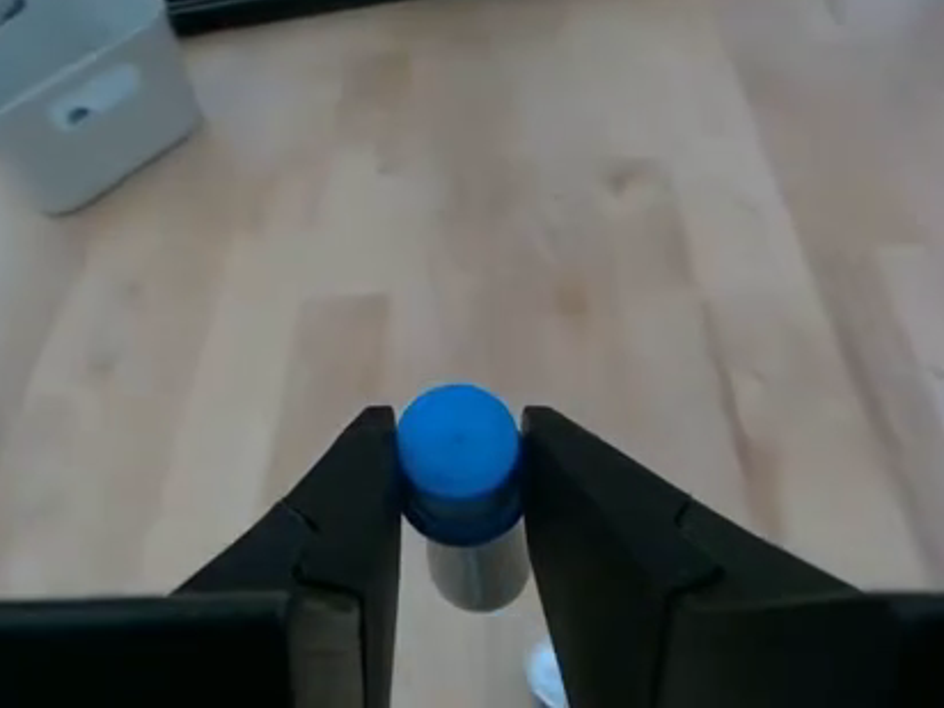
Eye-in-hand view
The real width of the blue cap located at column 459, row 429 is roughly 1.5 cm.
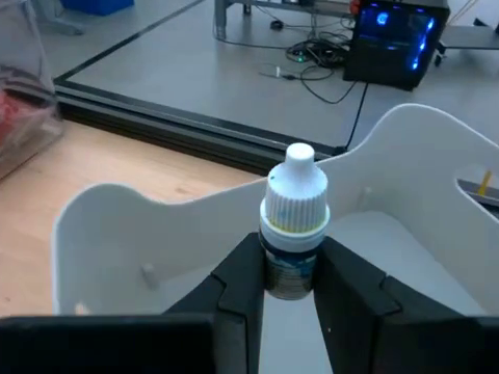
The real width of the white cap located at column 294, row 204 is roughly 1.5 cm.
